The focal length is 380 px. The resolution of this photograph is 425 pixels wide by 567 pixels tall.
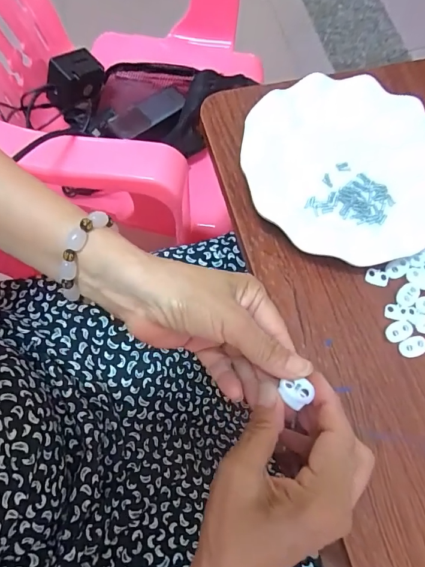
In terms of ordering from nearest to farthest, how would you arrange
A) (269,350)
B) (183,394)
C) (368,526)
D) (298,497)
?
(298,497)
(269,350)
(368,526)
(183,394)

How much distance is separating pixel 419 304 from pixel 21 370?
0.360 m

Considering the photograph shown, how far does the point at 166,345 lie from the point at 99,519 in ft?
0.659

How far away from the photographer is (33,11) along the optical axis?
2.005 feet

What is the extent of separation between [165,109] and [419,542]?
2.060 ft

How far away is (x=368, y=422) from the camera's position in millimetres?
290

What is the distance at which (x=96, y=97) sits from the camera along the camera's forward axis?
0.688 meters

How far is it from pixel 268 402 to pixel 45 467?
8.78 inches

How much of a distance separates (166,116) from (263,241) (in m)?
0.383

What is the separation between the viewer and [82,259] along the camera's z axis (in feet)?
0.790

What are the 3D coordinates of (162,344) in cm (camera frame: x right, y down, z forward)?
(-3.6, 4.4, 26.6)

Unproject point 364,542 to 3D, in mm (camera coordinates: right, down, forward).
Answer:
(109, 186, 260)

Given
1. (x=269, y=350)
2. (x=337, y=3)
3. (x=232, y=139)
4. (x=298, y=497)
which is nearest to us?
(x=298, y=497)

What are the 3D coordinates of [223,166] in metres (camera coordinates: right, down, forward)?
(0.009, -0.105, 0.365)

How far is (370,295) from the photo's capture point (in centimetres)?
33.2

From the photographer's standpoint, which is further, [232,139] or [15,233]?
[232,139]

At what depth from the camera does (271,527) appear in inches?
7.67

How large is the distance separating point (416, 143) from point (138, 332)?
1.033ft

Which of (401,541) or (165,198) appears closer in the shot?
(401,541)

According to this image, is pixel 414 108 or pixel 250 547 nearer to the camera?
pixel 250 547

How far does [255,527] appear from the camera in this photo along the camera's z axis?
0.197m

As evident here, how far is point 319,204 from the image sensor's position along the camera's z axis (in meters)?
0.357

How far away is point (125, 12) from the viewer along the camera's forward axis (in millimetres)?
1093
